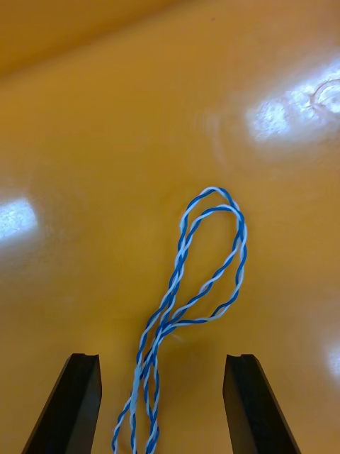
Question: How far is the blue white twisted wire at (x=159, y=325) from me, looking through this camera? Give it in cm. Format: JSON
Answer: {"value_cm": 12.0}

